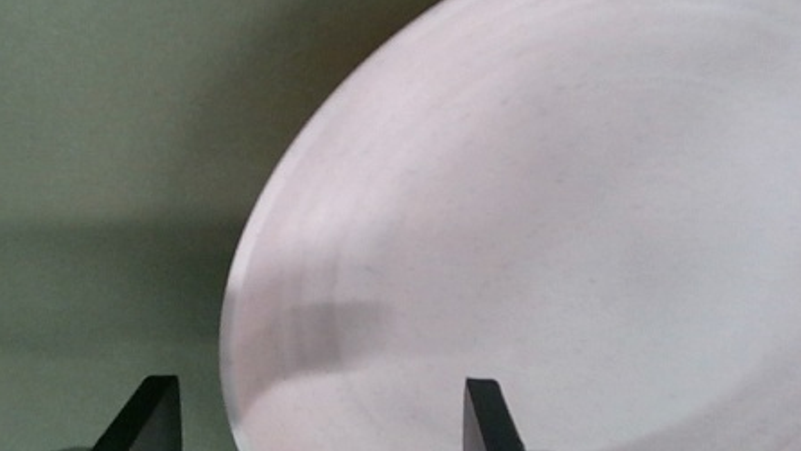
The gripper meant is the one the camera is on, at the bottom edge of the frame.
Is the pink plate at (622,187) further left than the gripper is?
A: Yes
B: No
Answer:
B
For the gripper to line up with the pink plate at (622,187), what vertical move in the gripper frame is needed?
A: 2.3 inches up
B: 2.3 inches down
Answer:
A
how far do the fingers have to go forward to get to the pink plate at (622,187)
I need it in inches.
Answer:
0.5 inches.
